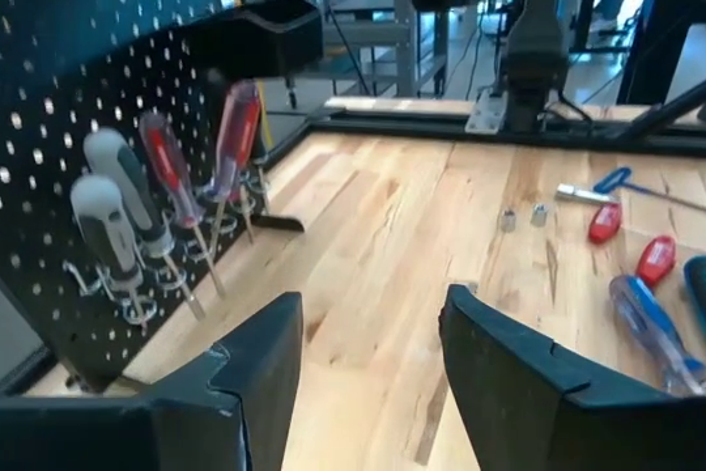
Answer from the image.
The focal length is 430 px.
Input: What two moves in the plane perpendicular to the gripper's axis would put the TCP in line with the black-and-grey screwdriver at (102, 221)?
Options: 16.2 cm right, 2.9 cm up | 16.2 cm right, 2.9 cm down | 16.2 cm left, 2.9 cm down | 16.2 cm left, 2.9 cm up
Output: 16.2 cm left, 2.9 cm down
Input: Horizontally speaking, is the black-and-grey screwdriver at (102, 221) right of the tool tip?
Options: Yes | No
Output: No
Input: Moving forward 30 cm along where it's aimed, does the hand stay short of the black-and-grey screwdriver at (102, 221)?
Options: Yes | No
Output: No
